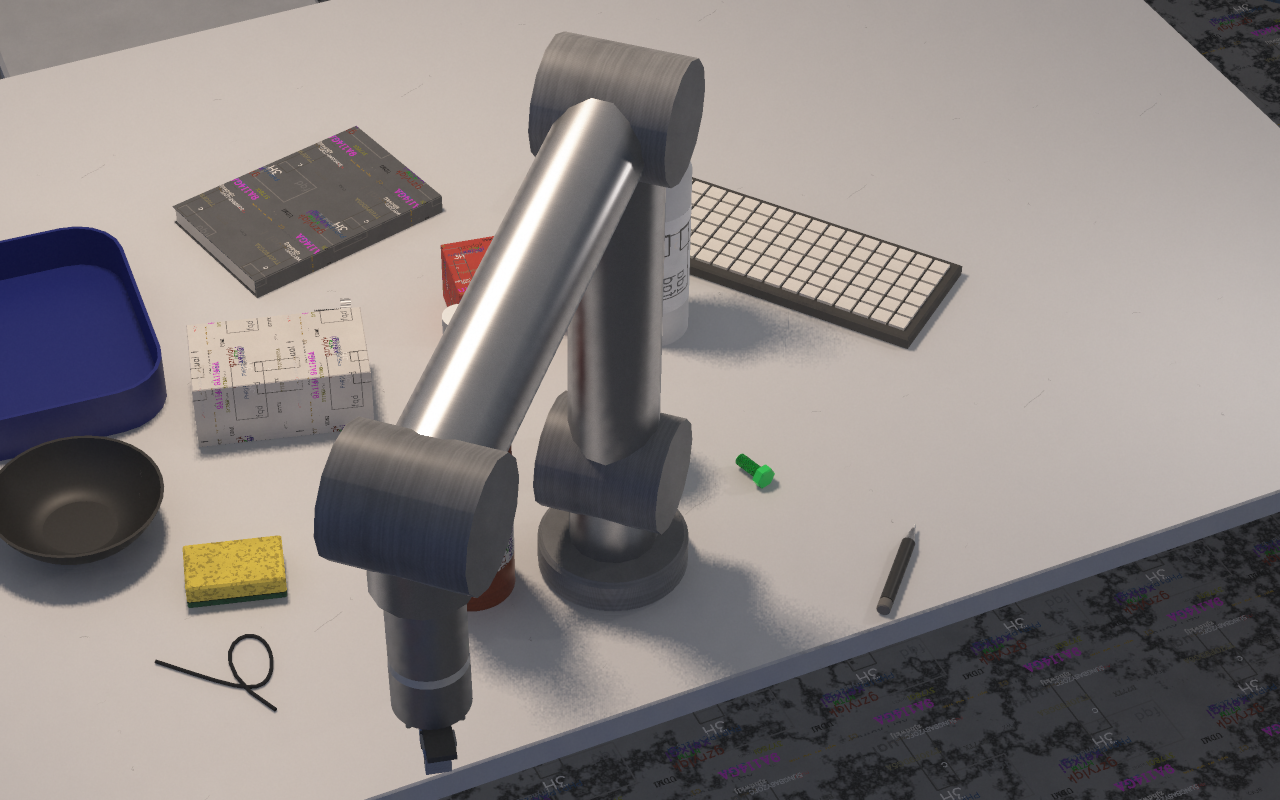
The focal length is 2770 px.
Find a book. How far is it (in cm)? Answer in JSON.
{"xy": [307, 210], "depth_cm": 277.7}
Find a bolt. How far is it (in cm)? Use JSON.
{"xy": [756, 470], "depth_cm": 250.3}
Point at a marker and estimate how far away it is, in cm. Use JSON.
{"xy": [896, 573], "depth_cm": 241.4}
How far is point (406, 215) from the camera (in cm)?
277.9
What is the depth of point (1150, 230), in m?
2.800
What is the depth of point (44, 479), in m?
2.484
